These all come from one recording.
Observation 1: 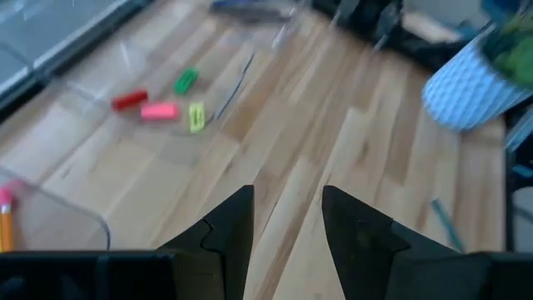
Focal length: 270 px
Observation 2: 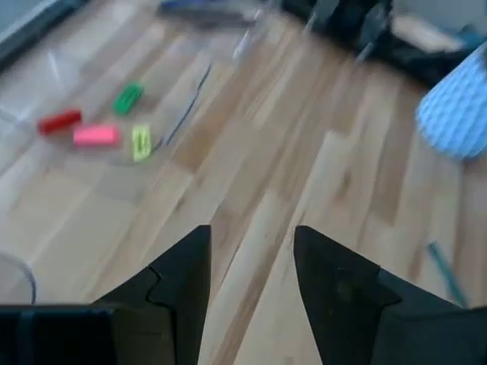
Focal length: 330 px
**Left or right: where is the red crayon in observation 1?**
left

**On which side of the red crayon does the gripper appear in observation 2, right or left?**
right

